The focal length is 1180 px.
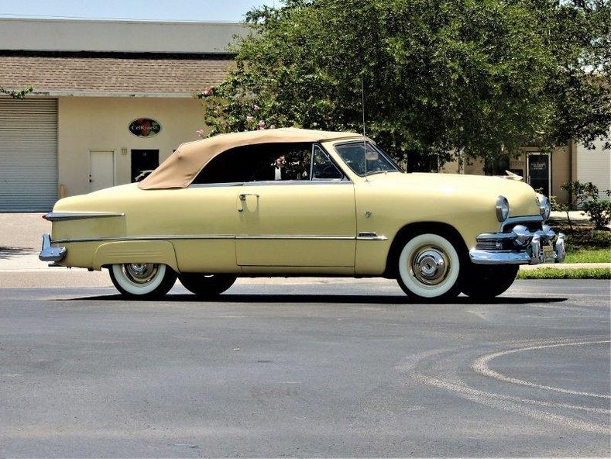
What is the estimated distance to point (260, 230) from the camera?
13.5 m

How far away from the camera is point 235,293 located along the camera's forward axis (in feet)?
51.6

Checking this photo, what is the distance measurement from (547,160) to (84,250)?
36.5 meters

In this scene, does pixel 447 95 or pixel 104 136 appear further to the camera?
pixel 104 136

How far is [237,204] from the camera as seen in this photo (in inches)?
535

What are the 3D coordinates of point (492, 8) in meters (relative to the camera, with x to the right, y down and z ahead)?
(4.44, -5.22, 27.88)

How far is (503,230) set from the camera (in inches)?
509

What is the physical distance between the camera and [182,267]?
45.4 feet

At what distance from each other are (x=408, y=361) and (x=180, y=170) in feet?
18.6

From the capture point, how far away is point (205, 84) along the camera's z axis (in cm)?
4122

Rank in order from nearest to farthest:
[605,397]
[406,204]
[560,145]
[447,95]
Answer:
1. [605,397]
2. [406,204]
3. [447,95]
4. [560,145]

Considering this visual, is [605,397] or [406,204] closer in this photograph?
[605,397]

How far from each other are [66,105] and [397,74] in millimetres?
18566

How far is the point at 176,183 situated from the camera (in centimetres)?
1409

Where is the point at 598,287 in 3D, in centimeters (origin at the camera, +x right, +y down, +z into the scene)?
(413, 81, 1655)

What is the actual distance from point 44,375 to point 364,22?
19.8 metres

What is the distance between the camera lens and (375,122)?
27.5m

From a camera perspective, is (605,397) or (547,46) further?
(547,46)

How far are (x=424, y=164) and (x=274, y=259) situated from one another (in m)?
18.9

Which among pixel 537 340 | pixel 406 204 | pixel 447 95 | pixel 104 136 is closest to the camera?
pixel 537 340

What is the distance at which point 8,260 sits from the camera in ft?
75.9

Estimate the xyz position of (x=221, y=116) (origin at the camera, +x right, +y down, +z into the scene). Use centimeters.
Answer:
(-260, -348, 3631)

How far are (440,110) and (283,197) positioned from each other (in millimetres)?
15013
